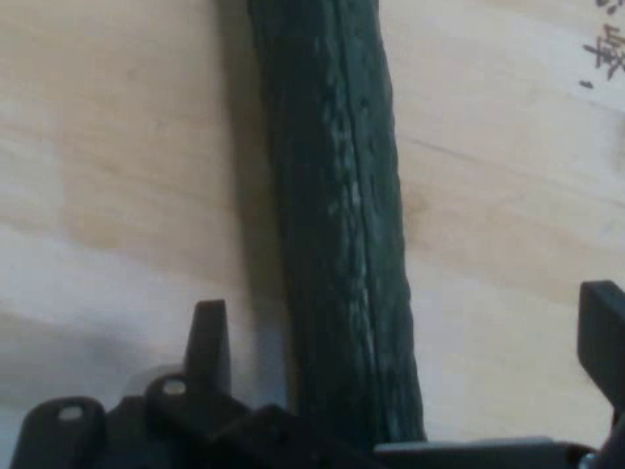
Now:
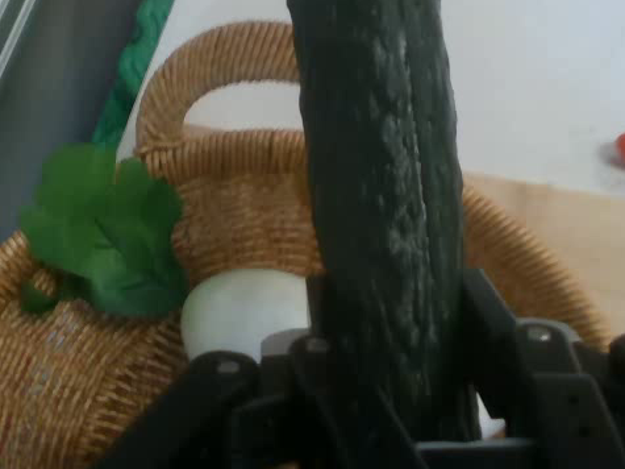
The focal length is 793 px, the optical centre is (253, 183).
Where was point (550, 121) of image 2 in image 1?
out of view
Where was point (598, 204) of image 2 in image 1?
out of view
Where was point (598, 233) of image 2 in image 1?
out of view
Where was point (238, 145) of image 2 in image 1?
out of view
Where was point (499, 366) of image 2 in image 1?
on the gripper
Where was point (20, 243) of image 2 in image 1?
out of view
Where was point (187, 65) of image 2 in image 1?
out of view
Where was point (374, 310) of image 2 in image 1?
moved
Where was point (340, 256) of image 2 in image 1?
moved
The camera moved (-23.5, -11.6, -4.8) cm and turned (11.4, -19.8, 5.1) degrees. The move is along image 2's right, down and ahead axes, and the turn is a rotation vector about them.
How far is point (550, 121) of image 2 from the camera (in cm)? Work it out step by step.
Same point in image 1: out of view, so can't triangulate
Estimated depth ≈ 40.3 cm
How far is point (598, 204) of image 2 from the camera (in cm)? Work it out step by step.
Same point in image 1: out of view, so can't triangulate
Estimated depth ≈ 36.5 cm
